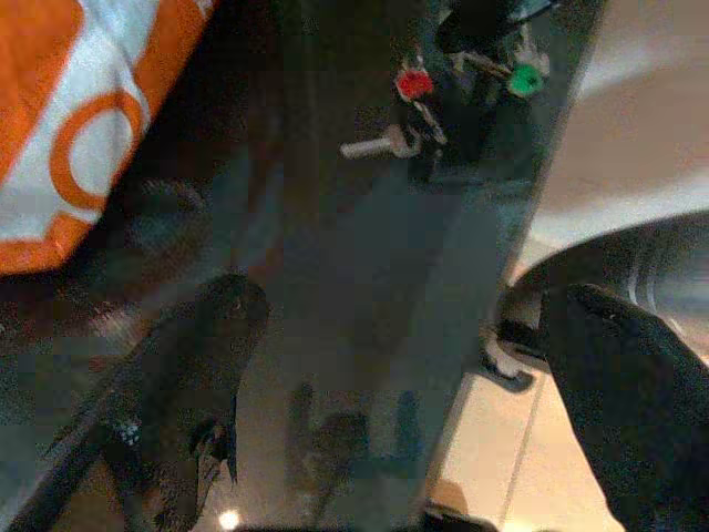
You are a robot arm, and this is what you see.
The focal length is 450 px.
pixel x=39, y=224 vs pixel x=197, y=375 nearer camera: Pixel x=197, y=375.
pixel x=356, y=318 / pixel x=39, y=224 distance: 15 centimeters.
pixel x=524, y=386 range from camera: 87 centimeters.
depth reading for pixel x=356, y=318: 23 centimeters.
